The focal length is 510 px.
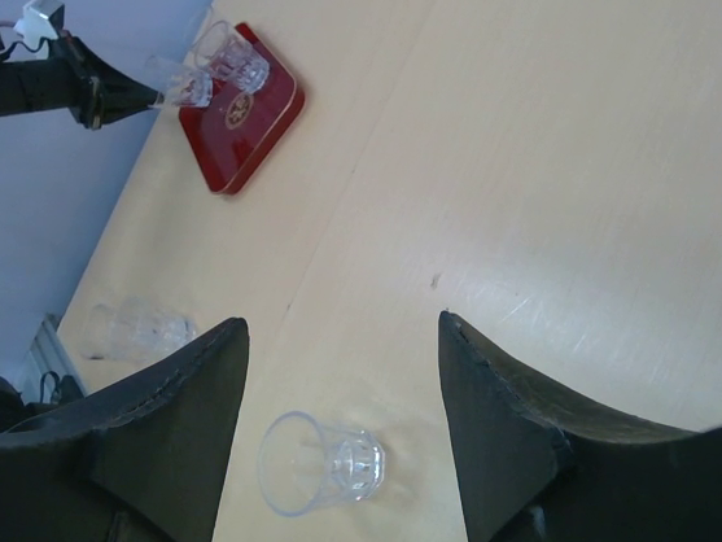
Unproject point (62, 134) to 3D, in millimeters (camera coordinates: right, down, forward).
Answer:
(-470, -215, 795)

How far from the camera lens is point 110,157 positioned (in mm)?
851

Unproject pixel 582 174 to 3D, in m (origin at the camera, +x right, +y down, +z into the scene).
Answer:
(0.144, -0.063, 0.331)

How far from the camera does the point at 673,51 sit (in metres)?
0.315

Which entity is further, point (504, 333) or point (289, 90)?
point (289, 90)

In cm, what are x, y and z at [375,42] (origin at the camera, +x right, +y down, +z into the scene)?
(1.5, -23.5, 52.0)

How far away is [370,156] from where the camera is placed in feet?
1.545

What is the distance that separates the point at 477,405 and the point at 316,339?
0.354m

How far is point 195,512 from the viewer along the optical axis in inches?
3.97

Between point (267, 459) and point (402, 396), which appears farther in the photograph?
point (267, 459)

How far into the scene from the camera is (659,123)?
30.8 centimetres

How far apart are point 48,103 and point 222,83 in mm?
220

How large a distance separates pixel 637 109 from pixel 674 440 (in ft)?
1.107

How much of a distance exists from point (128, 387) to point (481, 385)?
65 millimetres

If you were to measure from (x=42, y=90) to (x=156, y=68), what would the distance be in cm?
14.3

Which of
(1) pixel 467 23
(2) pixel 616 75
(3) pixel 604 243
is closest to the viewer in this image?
(3) pixel 604 243

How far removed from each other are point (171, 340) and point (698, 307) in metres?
0.508

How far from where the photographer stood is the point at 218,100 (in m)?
0.702

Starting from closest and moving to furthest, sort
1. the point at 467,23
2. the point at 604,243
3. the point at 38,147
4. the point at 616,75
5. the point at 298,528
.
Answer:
the point at 604,243, the point at 616,75, the point at 298,528, the point at 467,23, the point at 38,147

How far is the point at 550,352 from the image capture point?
1.024ft

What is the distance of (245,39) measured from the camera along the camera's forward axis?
0.652 metres

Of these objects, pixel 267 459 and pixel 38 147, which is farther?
pixel 38 147

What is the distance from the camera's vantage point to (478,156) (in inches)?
15.35
